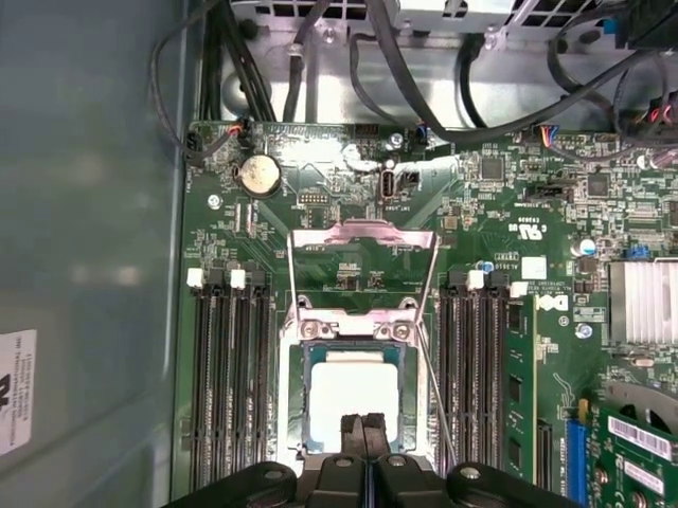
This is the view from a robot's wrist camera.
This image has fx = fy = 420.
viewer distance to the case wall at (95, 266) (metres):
0.142
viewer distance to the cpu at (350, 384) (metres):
0.207
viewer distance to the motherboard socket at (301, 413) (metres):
0.212
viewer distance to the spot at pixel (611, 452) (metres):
0.187
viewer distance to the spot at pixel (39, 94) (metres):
0.113
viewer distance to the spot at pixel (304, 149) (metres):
0.223
